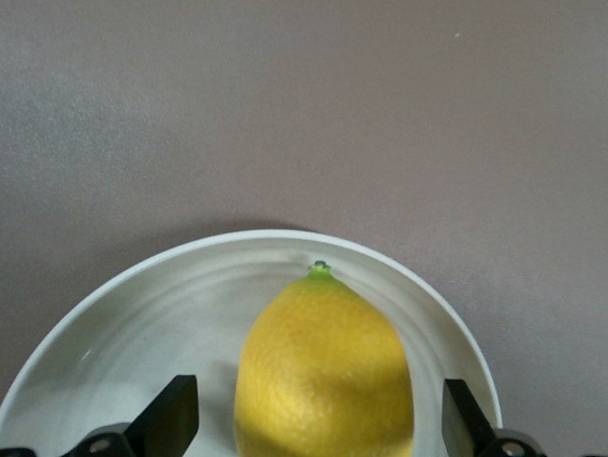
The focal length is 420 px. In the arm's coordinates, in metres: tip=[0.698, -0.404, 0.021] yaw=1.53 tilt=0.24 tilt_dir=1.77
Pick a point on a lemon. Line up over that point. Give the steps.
Lemon: at (322, 394)
Spot straight below the gripper: (321, 398)
Offset right in the picture ≈ -0.006 m
Offset up in the picture ≈ 0.018 m
Picture right, in the arm's axes = (cos(yaw), sin(yaw)) = (cos(1.53), sin(1.53)) = (0.041, 0.999)
Picture up, in the arm's axes = (-sin(yaw), cos(yaw)) = (-0.999, 0.041)
Move = offset right × picture right + offset up × picture up = -0.006 × (0.041, 0.999) + 0.018 × (-0.999, 0.041) = (-0.018, -0.005) m
Target = tip + move = (0.698, -0.404) + (-0.018, -0.005) = (0.680, -0.409) m
Distance to move = √((-0.018)² + (-0.005)²) = 0.019 m
Lined up to begin with (within 0.02 m)? 0.019 < 0.02, so yes
